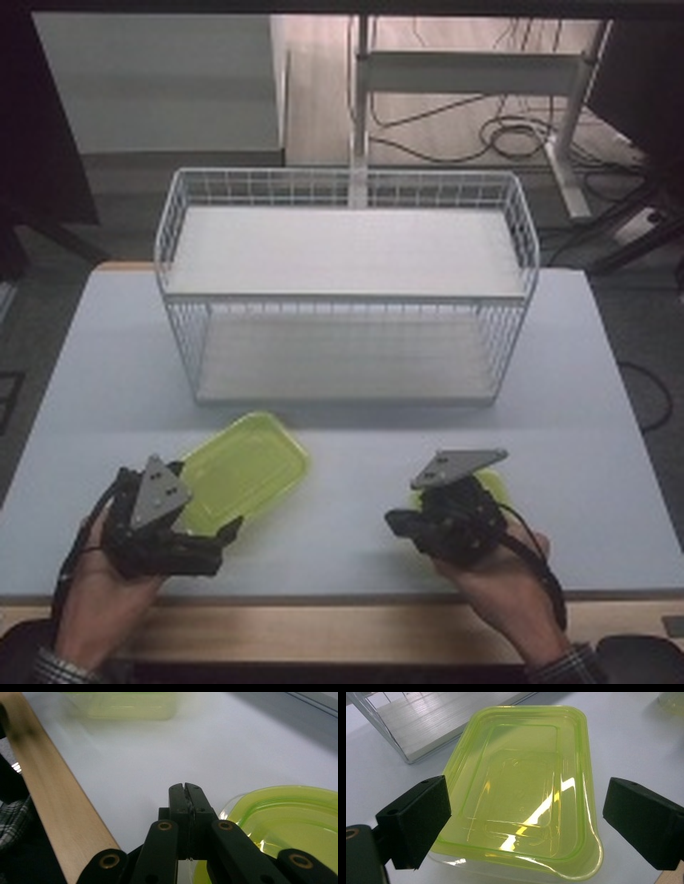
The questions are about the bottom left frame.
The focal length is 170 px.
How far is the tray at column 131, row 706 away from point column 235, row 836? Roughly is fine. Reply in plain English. That's roughly 0.22 m.
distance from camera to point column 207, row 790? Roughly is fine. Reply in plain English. 0.17 m, roughly.
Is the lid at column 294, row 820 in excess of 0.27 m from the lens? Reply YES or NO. NO.
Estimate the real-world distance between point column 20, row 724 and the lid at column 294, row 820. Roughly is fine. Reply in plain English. I get 0.36 m.
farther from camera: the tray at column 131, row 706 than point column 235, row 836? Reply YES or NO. YES.
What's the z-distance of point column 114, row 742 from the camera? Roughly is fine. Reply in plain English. Looks like 0.21 m.
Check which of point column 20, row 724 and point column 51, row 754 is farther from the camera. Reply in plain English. Probably point column 20, row 724.
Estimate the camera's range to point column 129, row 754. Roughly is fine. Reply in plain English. Depth: 0.20 m.
